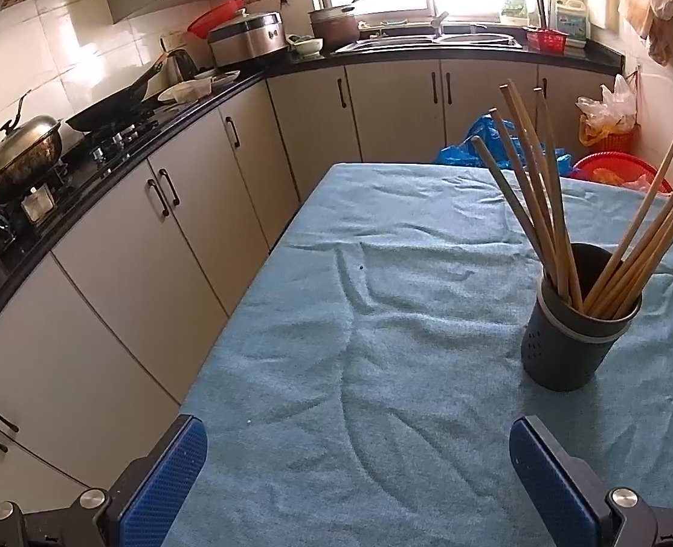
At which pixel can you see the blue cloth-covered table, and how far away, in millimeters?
(362, 362), 324 millimetres

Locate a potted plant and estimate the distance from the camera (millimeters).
I don't see a potted plant.

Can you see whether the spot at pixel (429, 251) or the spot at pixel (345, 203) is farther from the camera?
The spot at pixel (345, 203).

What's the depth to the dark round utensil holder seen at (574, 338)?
It's 214 millimetres away.

